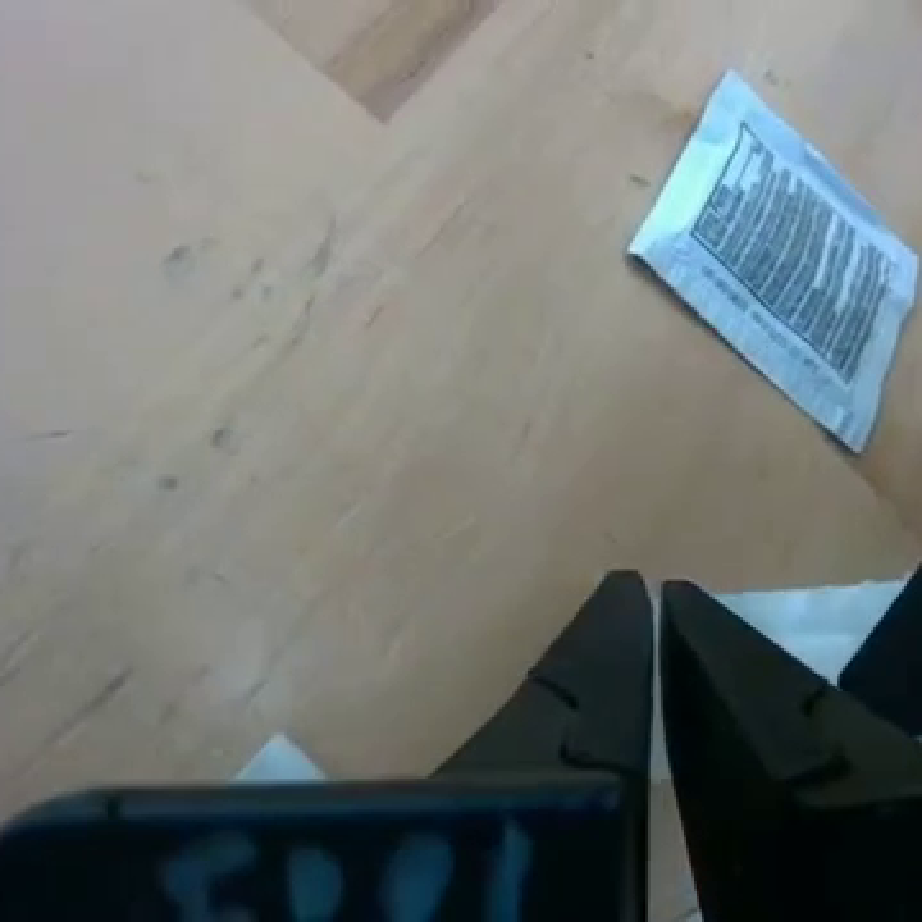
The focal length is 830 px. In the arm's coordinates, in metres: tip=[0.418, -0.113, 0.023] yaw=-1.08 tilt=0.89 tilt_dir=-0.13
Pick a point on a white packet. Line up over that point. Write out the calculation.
White packet: pixel (769, 244)
Spot straight below the gripper: (632, 619)
Offset right in the picture ≈ 0.027 m
Offset up in the picture ≈ 0.068 m
Picture right, in the arm's axes = (cos(yaw), sin(yaw)) = (cos(-1.08), sin(-1.08)) = (0.471, -0.882)
Picture up, in the arm's axes = (-sin(yaw), cos(yaw)) = (0.882, 0.471)
Move = offset right * picture right + offset up * picture up = 0.027 * (0.471, -0.882) + 0.068 * (0.882, 0.471) = (0.073, 0.008) m
New position = tip + move = (0.418, -0.113) + (0.073, 0.008) = (0.491, -0.105) m
Distance to move = sqrt(0.073^2 + 0.008^2) = 0.073 m
Lined up to begin with (within 0.02 m)? 0.073 >= 0.02, so no
